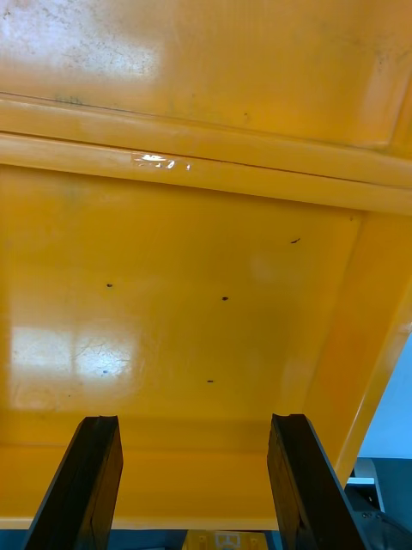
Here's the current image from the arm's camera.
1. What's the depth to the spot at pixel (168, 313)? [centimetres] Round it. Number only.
28
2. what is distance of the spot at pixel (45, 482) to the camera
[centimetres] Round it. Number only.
30
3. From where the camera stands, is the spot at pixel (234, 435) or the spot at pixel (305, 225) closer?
spot at pixel (305, 225)
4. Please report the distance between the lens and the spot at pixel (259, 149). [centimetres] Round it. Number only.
18
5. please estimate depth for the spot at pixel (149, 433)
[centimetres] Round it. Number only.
33
